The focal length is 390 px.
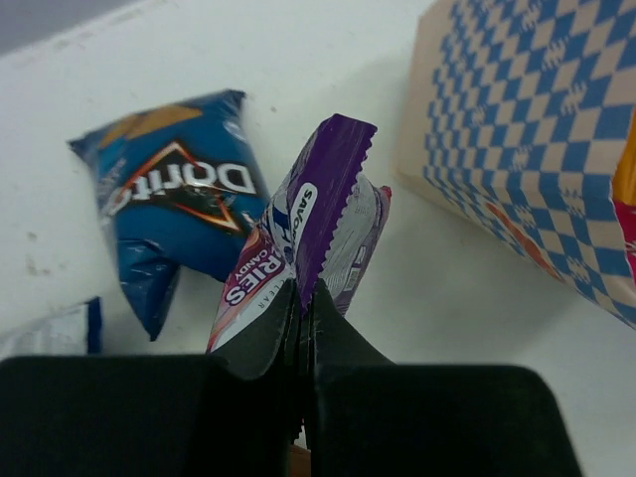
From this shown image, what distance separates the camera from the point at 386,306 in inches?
13.77

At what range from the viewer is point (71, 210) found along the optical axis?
0.356m

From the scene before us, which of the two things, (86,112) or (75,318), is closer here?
(75,318)

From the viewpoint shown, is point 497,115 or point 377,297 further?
point 377,297

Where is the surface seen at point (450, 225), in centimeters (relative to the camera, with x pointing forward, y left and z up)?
(38.0, -12.4, 1.6)

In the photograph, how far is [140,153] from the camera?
284mm

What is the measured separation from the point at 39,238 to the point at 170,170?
0.175 meters

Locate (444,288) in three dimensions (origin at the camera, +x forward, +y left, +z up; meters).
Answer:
(0.358, -0.111, -0.043)

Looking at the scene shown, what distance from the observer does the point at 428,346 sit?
1.121 feet

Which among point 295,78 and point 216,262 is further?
point 295,78

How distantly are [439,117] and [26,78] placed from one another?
0.418 metres

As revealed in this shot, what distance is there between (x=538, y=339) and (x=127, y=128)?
397mm

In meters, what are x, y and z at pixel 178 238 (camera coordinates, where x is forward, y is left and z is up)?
(0.251, 0.095, 0.002)

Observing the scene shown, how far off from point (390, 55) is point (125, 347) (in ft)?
1.333

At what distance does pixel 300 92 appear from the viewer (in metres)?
0.417

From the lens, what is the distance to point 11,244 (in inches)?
13.47

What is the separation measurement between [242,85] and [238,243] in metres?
0.232

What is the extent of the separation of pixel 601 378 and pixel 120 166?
44.1cm

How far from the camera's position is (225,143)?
297 mm

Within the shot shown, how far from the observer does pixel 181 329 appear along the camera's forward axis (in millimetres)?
330

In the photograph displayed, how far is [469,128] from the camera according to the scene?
0.230 metres
